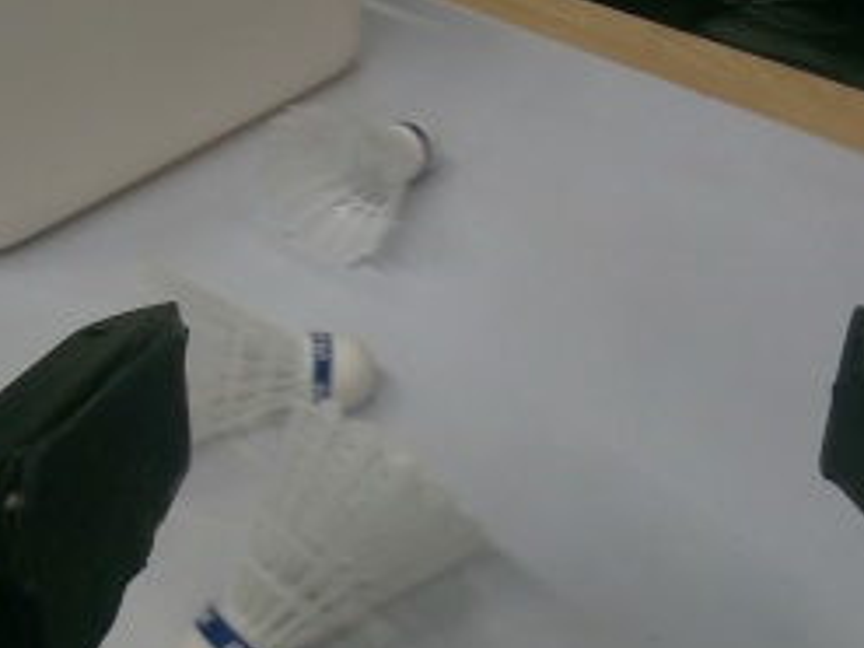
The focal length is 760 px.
* **width of the white plastic shuttlecock near (344, 162) in scene:** 5.7 centimetres
